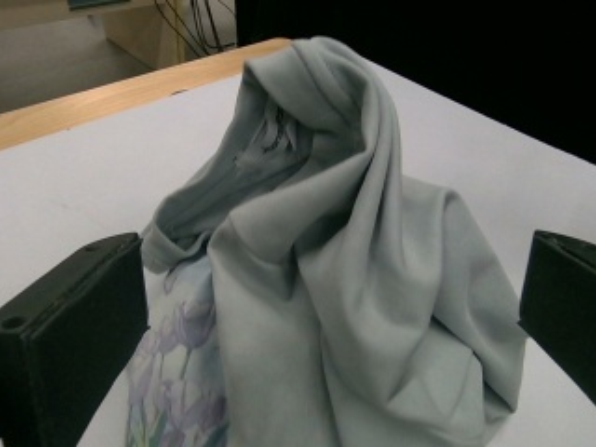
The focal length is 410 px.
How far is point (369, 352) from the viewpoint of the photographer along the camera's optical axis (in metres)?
0.136

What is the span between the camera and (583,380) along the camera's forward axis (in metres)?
0.070

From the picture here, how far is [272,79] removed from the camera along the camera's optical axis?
0.525 ft

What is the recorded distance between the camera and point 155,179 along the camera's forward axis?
0.341m

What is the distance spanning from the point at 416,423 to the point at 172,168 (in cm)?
28.5

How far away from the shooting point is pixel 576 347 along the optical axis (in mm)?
71

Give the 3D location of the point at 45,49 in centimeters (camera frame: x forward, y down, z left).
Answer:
(167.8, -73.7, 106.7)

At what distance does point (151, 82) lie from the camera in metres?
0.482

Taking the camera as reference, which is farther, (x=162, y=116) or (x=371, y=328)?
(x=162, y=116)

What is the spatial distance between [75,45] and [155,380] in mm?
1984

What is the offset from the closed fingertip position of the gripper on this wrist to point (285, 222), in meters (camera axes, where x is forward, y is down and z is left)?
(0.041, -0.008, 0.012)

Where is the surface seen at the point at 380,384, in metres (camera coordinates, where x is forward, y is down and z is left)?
(0.138, 0.055, -0.028)

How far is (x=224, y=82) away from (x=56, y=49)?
164.5 cm

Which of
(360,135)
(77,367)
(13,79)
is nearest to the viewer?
(77,367)

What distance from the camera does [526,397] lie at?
244 mm

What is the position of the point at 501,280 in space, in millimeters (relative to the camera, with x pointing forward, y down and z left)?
(196, 27, -98)

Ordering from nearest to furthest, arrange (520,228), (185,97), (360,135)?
(360,135), (520,228), (185,97)

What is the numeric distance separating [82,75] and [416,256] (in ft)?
5.787

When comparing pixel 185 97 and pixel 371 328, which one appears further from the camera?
pixel 185 97

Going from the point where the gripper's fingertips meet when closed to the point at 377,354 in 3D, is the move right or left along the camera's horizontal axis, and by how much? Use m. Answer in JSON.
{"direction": "right", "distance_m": 0.019}

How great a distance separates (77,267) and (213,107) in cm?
38.2

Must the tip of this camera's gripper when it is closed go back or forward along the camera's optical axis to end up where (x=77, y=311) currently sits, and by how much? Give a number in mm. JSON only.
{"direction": "back", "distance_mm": 47}

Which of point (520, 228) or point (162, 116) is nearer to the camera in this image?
point (520, 228)

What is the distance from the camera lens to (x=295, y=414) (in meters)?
0.152

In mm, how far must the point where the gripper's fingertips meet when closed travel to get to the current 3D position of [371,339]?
43

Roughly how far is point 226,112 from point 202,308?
0.288 metres

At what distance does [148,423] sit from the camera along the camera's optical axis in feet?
0.574
